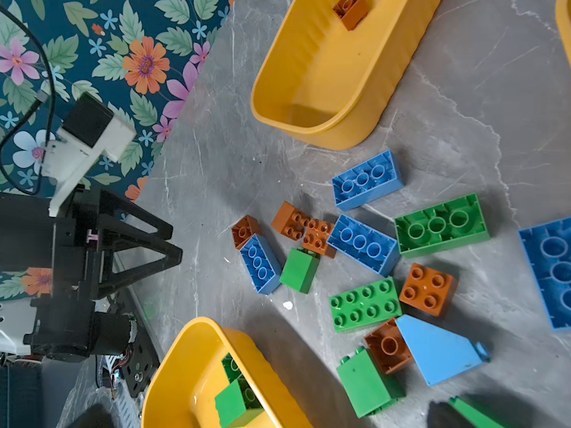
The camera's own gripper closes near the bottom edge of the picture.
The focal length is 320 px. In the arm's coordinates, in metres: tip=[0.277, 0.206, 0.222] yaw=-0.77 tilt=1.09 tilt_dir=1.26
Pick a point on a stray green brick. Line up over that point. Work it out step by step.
Stray green brick: at (373, 390)
Going straight down, the gripper lands at: (441, 406)
Error right in the image ≈ -0.039 m
Error up in the image ≈ 0.011 m
Image right, in the arm's axes = (cos(yaw), sin(yaw)) = (cos(-0.77), sin(-0.77)) = (0.718, -0.696)
Image up, in the arm's axes = (-sin(yaw), cos(yaw)) = (0.696, 0.718)
Move = error right × image right + error up × image up = -0.039 × (0.718, -0.696) + 0.011 × (0.696, 0.718) = (-0.020, 0.035) m
New position = tip + move = (0.277, 0.206) + (-0.020, 0.035) = (0.257, 0.241) m
Length of the move = √((-0.020)² + 0.035²) = 0.040 m
Already lined up (within 0.02 m)? 0.040 ≥ 0.02, so no
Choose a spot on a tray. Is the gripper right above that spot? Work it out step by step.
Tray: at (332, 71)
Going straight down, the gripper lands at: (441, 406)
Error right in the image ≈ -0.041 m
Error up in the image ≈ 0.354 m
Image right, in the arm's axes = (cos(yaw), sin(yaw)) = (cos(-0.77), sin(-0.77)) = (0.718, -0.696)
Image up, in the arm's axes = (-sin(yaw), cos(yaw)) = (0.696, 0.718)
Move = error right × image right + error up × image up = -0.041 × (0.718, -0.696) + 0.354 × (0.696, 0.718) = (0.217, 0.283) m
New position = tip + move = (0.277, 0.206) + (0.217, 0.283) = (0.494, 0.489) m
Length of the move = √(0.217² + 0.283²) = 0.357 m
Lined up (within 0.02 m)? 0.357 ≥ 0.02, so no
